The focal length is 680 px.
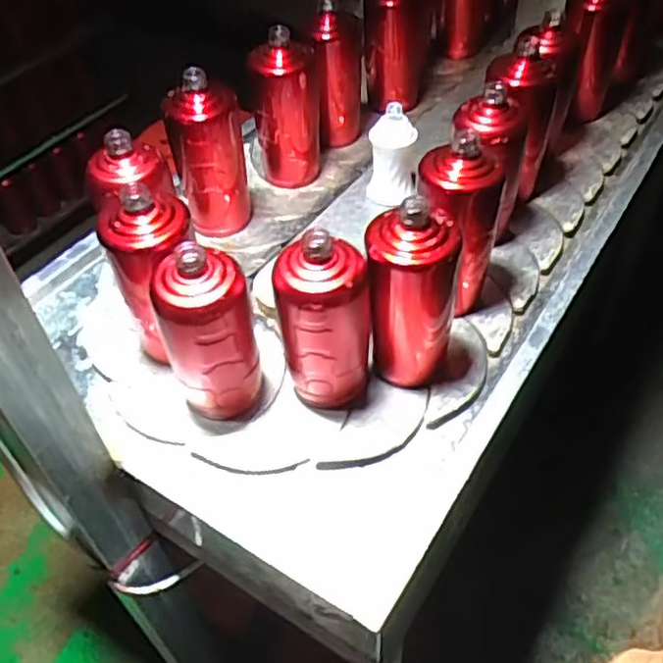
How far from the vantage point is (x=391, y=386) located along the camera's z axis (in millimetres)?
679

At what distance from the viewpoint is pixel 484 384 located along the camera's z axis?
2.254 ft

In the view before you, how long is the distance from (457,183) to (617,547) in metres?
0.95

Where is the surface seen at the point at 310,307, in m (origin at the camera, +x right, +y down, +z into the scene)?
(-0.017, -0.019, 0.554)

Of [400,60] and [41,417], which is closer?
[41,417]

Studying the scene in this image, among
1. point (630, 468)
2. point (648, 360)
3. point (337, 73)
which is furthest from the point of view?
point (648, 360)

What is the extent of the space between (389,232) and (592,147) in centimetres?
53.7

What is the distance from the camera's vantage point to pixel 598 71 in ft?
3.44

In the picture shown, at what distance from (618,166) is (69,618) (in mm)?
1172

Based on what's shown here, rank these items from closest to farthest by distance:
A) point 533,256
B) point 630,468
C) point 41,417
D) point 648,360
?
point 41,417 → point 533,256 → point 630,468 → point 648,360

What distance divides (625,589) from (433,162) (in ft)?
3.11

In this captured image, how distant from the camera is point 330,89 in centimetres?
96.7

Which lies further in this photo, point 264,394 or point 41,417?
point 264,394

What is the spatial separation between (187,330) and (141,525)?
212mm

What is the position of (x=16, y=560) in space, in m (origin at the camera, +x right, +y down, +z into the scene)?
(-0.612, 0.444, 1.328)

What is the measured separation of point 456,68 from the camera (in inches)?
45.82

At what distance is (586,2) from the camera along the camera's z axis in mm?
908

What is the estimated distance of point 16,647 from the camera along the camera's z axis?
121.8 cm

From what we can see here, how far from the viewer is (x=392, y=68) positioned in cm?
107.6

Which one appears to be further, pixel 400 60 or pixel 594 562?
pixel 594 562

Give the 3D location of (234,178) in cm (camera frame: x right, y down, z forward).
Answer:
(-11.9, -19.0, 84.7)

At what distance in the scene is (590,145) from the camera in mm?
968

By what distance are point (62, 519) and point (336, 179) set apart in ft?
1.84
